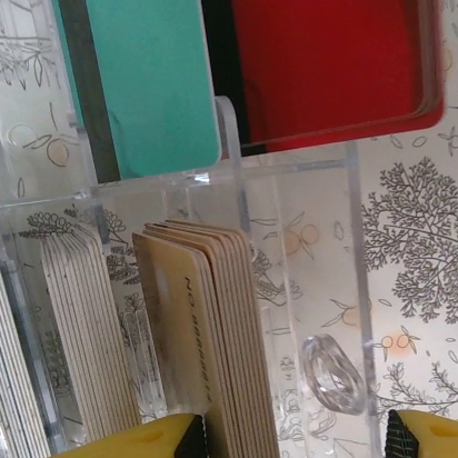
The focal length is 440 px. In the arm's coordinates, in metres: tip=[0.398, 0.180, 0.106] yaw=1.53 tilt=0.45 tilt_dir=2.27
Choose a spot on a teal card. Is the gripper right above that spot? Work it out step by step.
Teal card: at (149, 78)
Where the gripper would land: (217, 326)
Gap right in the image ≈ -0.027 m
Gap up in the image ≈ 0.070 m
Image right, in the arm's axes = (cos(yaw), sin(yaw)) = (cos(1.53), sin(1.53)) = (0.041, 0.999)
Image up, in the arm's axes = (-sin(yaw), cos(yaw)) = (-0.999, 0.041)
Move = gap right × image right + gap up × image up = -0.027 × (0.041, 0.999) + 0.070 × (-0.999, 0.041) = (-0.071, -0.024) m
New position = tip + move = (0.398, 0.180) + (-0.071, -0.024) = (0.327, 0.156) m
Length of the move = √((-0.071)² + (-0.024)²) = 0.075 m
Lined up (within 0.02 m)? 0.075 ≥ 0.02, so no
